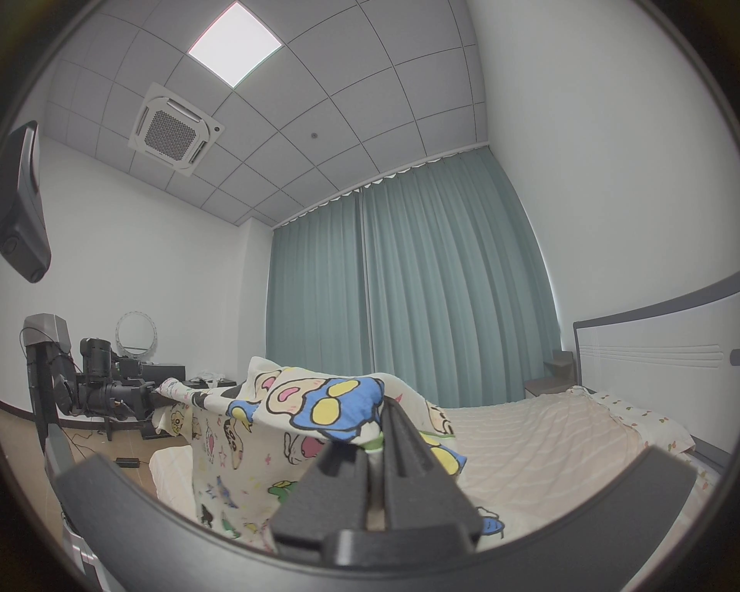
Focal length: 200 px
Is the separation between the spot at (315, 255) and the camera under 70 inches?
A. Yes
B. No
B
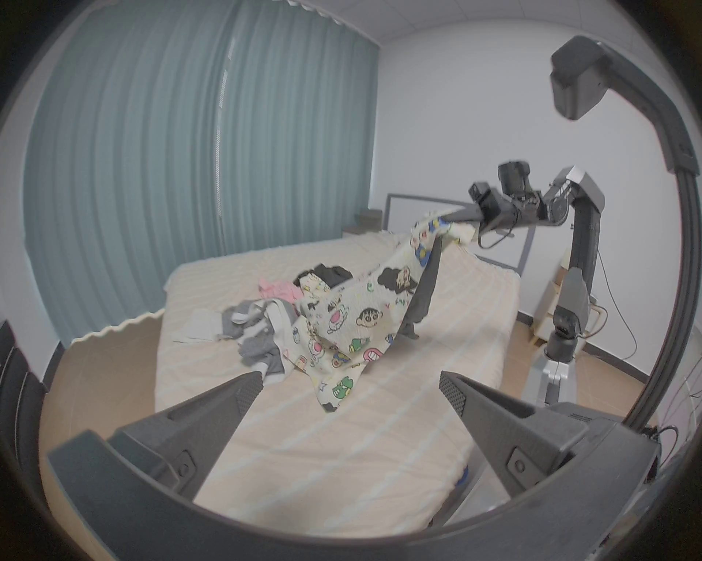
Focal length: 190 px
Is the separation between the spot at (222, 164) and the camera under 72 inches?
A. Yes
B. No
A
